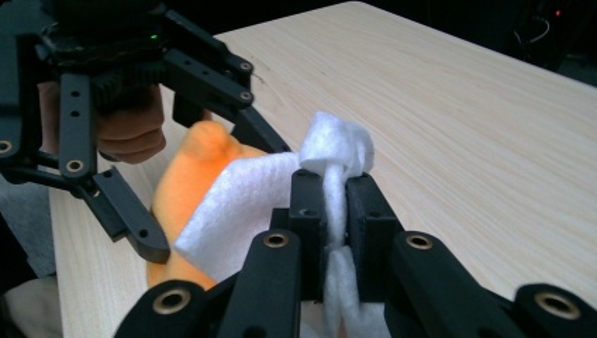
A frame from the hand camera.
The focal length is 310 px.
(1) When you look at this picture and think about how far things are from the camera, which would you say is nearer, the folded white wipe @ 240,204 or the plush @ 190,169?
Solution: folded white wipe
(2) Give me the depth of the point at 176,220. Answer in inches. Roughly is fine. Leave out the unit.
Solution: 4
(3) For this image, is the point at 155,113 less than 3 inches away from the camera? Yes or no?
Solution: No
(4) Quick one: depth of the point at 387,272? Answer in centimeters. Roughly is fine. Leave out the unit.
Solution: 7
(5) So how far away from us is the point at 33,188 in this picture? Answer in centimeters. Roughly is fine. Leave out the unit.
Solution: 116
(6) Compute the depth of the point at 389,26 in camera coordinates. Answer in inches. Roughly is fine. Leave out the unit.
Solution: 22
